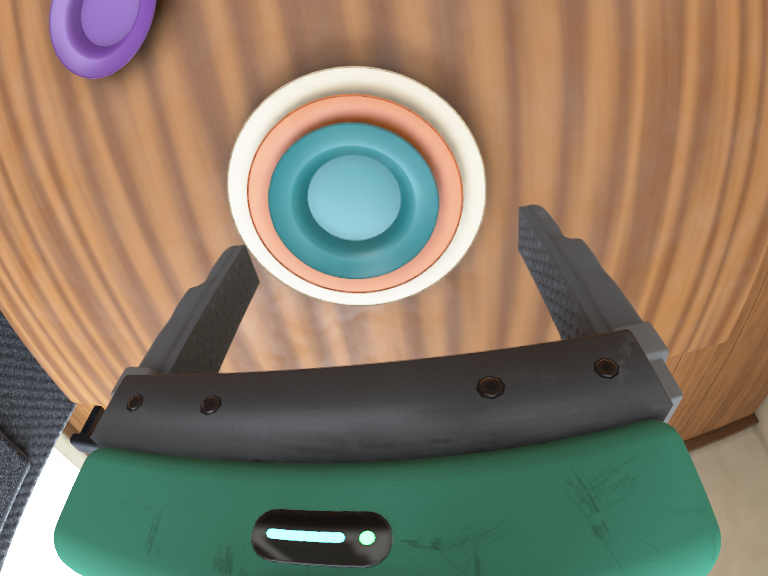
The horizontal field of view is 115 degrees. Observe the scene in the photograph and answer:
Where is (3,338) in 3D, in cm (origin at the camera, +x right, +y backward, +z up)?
(-103.3, -66.5, -13.7)

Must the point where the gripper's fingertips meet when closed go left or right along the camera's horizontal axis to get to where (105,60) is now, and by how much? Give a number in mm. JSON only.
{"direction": "left", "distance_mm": 185}

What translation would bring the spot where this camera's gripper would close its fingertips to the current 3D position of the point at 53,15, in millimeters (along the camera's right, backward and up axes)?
(-230, 6, 174)

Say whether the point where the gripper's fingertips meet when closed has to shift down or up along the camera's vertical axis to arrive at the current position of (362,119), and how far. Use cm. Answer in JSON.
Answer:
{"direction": "up", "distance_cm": 8.0}

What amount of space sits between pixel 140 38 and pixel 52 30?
0.286 feet

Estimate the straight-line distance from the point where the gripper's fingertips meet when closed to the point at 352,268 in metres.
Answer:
0.111

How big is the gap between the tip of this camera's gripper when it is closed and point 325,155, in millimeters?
96

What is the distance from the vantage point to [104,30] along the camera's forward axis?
0.560 feet

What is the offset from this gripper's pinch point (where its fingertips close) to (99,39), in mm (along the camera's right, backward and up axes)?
(-197, -22, 156)

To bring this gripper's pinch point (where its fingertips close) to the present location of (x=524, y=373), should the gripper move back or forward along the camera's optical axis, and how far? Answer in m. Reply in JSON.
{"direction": "back", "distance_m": 0.092}

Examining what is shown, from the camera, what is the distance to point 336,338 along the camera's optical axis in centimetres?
33.8

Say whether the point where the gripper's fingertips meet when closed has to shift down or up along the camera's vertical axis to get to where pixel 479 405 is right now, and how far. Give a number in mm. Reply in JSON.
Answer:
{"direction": "down", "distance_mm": 35}

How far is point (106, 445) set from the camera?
0.060 m

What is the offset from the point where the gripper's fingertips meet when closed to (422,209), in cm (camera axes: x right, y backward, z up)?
(2.5, -8.3, 3.2)

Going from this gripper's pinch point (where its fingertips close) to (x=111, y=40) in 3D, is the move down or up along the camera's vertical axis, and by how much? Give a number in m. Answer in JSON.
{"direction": "up", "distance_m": 0.153}

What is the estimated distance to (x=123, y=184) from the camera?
247 mm

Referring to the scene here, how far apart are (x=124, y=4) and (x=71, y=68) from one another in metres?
0.059

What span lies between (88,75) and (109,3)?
5.3cm

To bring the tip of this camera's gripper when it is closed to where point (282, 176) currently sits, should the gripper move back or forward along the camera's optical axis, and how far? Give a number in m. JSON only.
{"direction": "forward", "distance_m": 0.070}

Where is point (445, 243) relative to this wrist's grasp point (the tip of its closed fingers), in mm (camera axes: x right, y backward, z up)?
(43, -101, 13)
